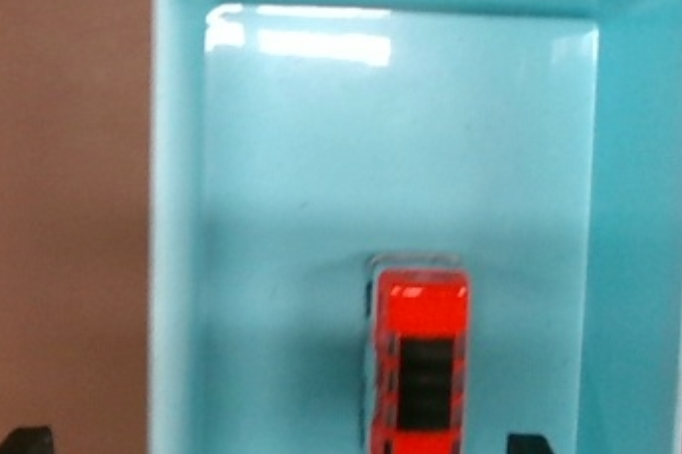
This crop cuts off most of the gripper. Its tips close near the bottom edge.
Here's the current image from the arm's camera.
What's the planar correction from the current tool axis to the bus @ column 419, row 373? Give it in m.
It's 0.053 m right and 0.064 m down in the gripper's frame.
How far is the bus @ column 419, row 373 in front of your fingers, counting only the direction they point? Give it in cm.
Estimated 20.9 cm.
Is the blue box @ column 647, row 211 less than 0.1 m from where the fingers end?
No.
